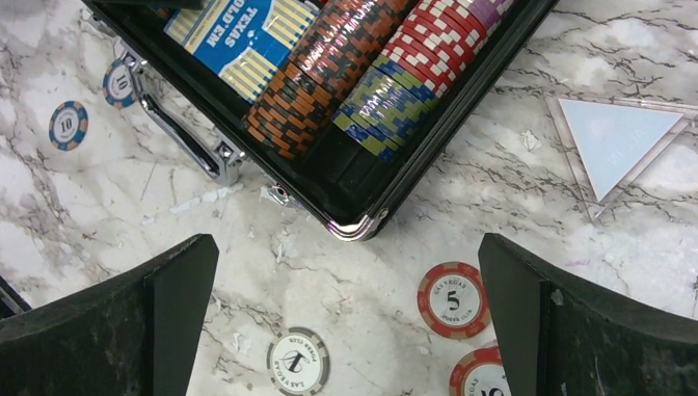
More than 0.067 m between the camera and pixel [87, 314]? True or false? true
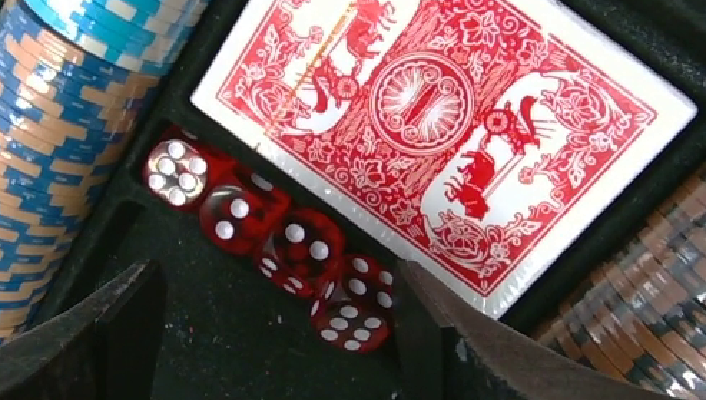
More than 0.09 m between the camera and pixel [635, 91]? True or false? true
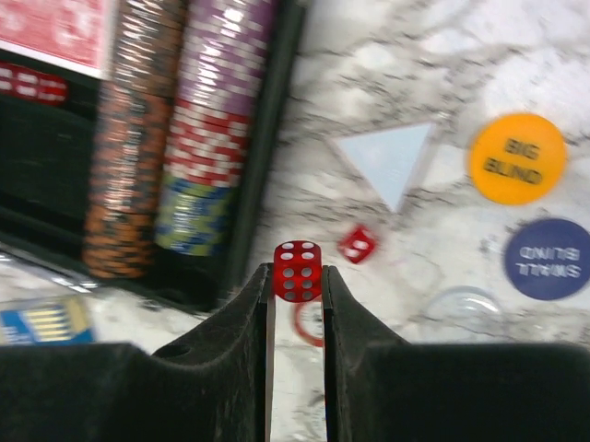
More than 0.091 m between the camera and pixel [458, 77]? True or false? true
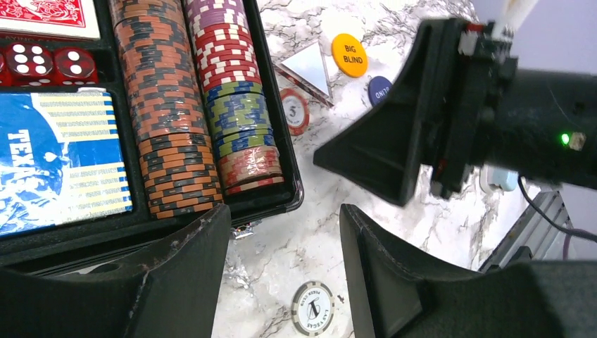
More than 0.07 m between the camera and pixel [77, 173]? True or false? true
